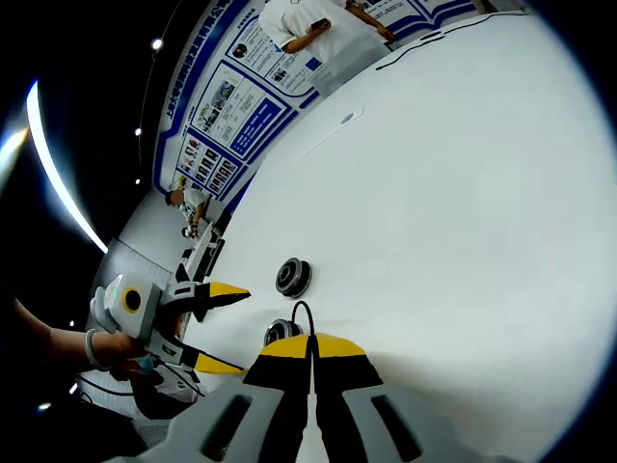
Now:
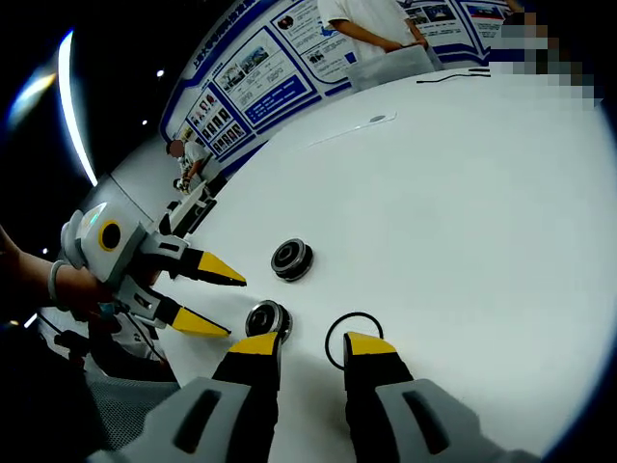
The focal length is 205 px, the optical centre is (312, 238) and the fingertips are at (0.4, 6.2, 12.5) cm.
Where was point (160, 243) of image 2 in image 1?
[175, 291]
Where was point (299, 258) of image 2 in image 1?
[297, 275]
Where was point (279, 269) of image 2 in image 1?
[282, 289]
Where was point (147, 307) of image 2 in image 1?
[173, 355]
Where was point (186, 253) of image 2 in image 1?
[197, 289]
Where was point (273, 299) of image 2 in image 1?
[282, 317]
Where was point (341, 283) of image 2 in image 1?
[338, 289]
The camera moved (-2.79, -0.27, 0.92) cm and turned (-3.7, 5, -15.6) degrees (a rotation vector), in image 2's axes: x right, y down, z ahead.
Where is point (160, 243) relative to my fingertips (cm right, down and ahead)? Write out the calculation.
Match in image 1: (175, 291)
Lens distortion: too large to triangulate
Estimated depth ≈ 16.8 cm
Right of the camera ≈ -15.6 cm
Down from the camera ≈ 0.5 cm
From the fingertips = (right, down, depth) - fingertips = (-15.6, 0.5, 16.8) - (0.4, 6.2, 12.5) = (-16.0, -5.7, 4.3) cm
Would closing now pinch that exact spot? no
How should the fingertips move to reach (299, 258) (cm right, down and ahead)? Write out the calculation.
Match in image 1: (297, 275)
Lens distortion: small
Without the rotation = (297, 275) rotated by (3.7, -5, 15.6) degrees = (272, 254)
Parallax in x = 272 - 299 = -27 px
Pixels from centre = 272 - 312 = -40 px
Depth = (focal length × move right - pixels from centre × move ahead) / parallax = (205 × (-2.79) - (-40) × 0.92) / (-27) = (-571.95 - (-36.8)) / (-27) = -535.15 / (-27) = 19.8 cm
Right of the camera = (x - centre x) × depth / focal length = (299 - 312) × 19.8 / 205 = -1.3 cm
Down from the camera = (y - centre y) × depth / focal length = (258 - 238) × 19.8 / 205 = 1.9 cm
From the fingertips = (right, down, depth) - fingertips = (-1.3, 1.9, 19.8) - (0.4, 6.2, 12.5) = (-1.7, -4.3, 7.3) cm
Would closing now pinch that exact spot? no
